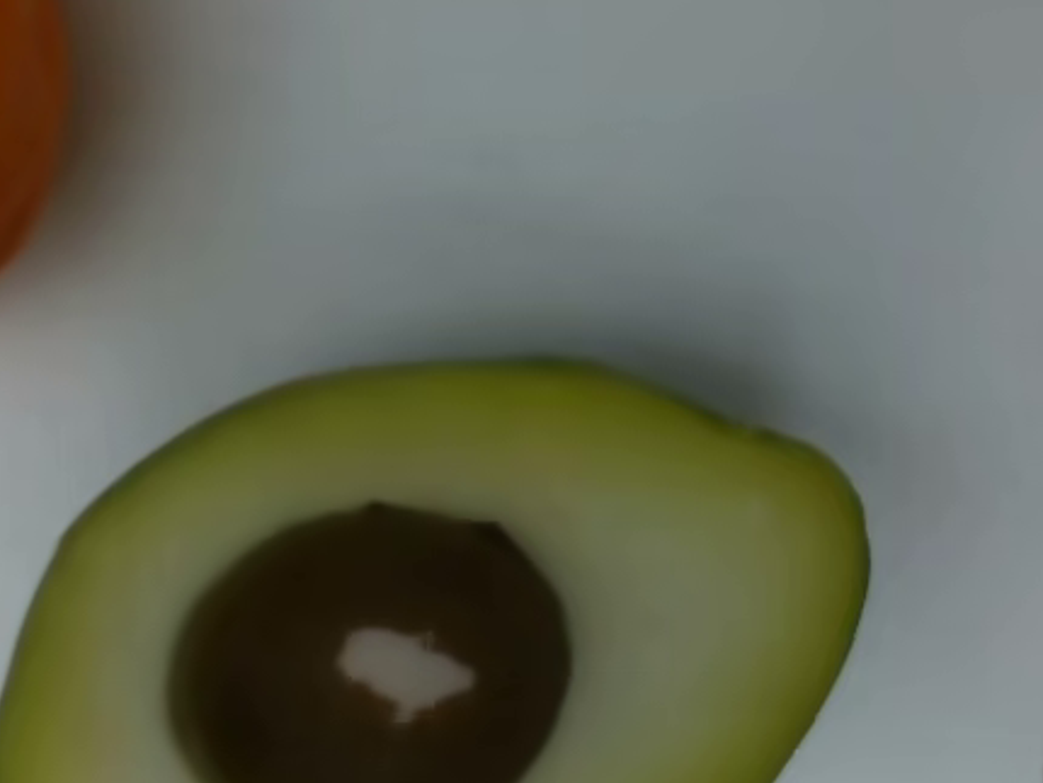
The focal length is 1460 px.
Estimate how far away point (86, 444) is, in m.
0.178
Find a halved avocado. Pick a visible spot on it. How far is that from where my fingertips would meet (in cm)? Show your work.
Where the fingertips would meet: at (483, 749), depth: about 12.0 cm
Halved avocado: at (432, 660), depth: about 14.0 cm
Ahead = object depth - fingertip depth = 14.0 - 12.0 = 2.0 cm
Right of the fingertips: about -0.4 cm
Down from the fingertips: about -0.3 cm
Distance = sqrt(ahead^2 + right^2 + down^2) = sqrt(2.0^2 + (-0.4)^2 + (-0.3)^2) = 2.1 cm
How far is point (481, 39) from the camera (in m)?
0.168
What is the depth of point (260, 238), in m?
0.173
